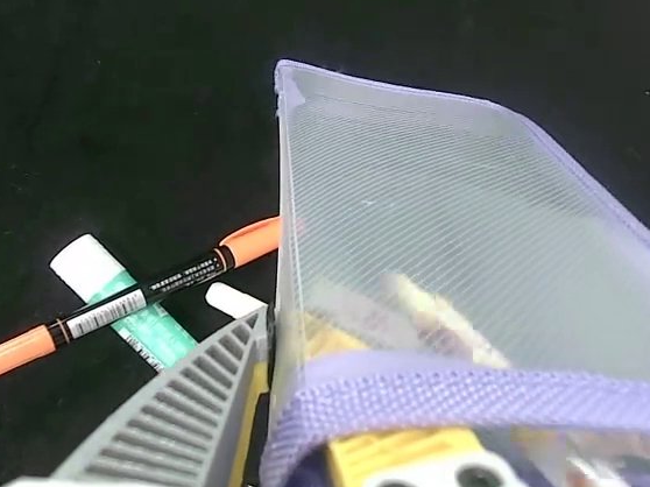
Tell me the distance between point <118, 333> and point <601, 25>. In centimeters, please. 33.7 centimeters.
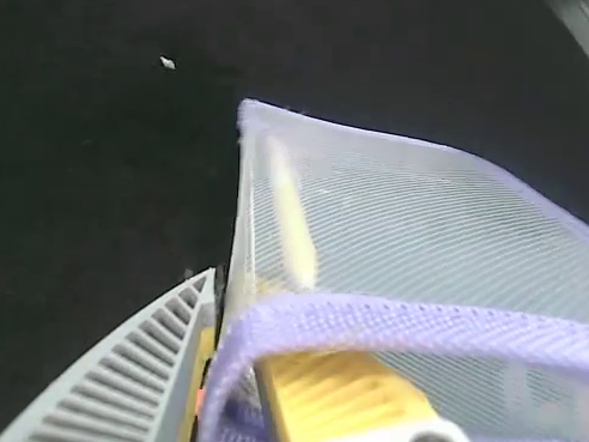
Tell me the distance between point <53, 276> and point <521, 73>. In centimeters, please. 31.2 centimeters.
